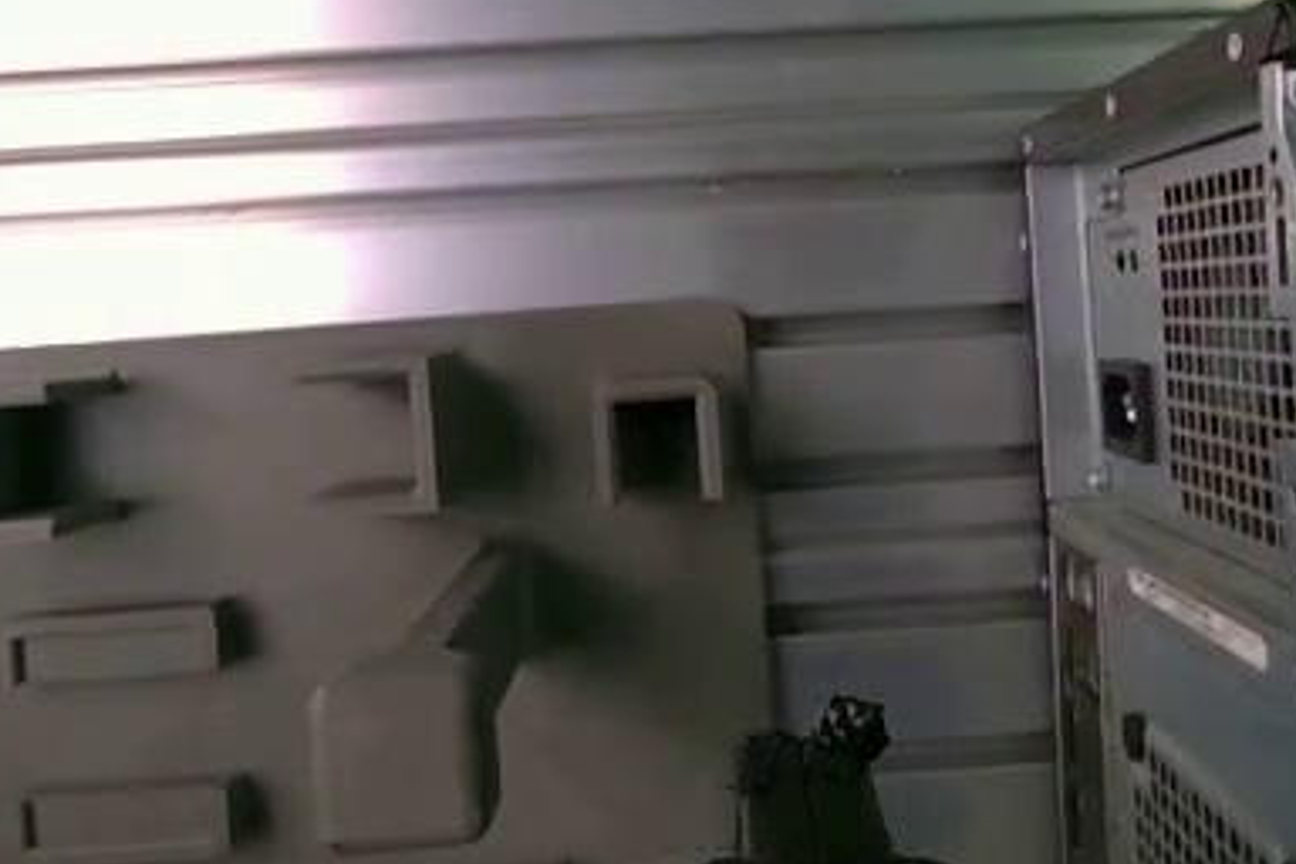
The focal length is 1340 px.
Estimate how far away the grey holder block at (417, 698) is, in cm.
22.7
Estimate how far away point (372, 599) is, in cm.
35.8
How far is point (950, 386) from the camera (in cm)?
37.1
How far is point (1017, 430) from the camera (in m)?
0.37
